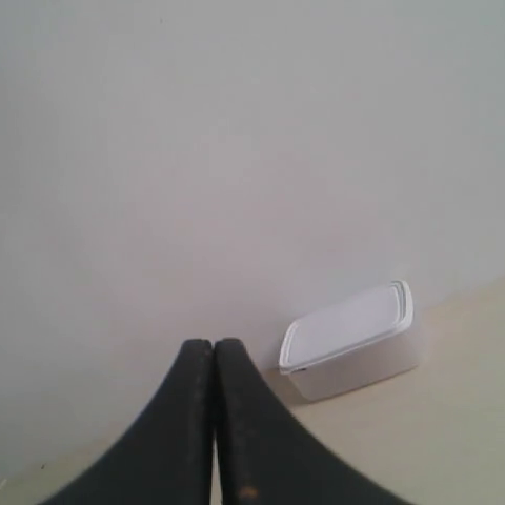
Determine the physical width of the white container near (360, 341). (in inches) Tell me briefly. It's about 7 inches across.
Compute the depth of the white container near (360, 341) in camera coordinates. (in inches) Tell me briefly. Estimated at 25 inches.
